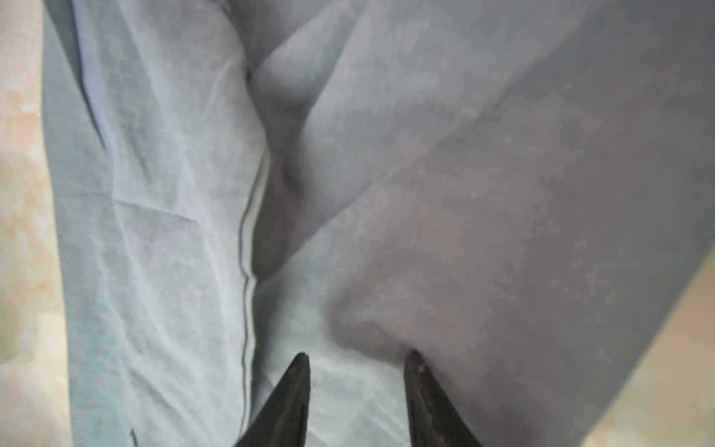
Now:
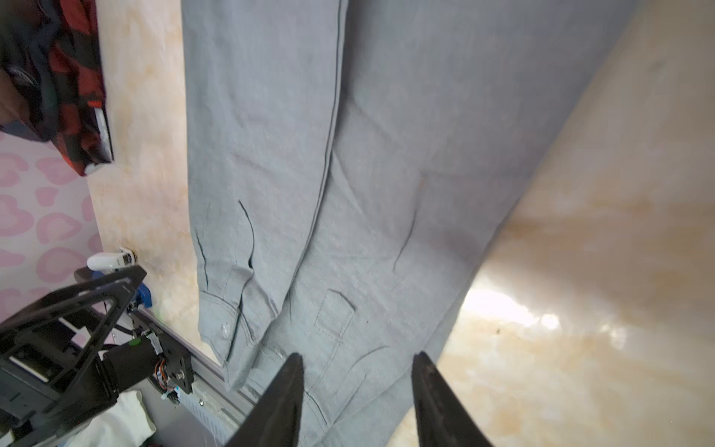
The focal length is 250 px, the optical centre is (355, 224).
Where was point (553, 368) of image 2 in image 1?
out of view
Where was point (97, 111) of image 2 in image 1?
out of view
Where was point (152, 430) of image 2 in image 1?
out of view
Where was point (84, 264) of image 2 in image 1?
out of view
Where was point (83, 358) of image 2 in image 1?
moved
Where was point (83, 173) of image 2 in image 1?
out of view
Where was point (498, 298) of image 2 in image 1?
out of view
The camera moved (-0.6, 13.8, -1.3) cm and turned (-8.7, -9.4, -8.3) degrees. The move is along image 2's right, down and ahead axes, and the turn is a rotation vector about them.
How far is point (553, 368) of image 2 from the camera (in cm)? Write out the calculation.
Same point in image 1: out of view, so can't triangulate
Depth ~ 12.2 cm
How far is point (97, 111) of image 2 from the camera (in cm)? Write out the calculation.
Same point in image 1: out of view, so can't triangulate
Depth ~ 36.3 cm
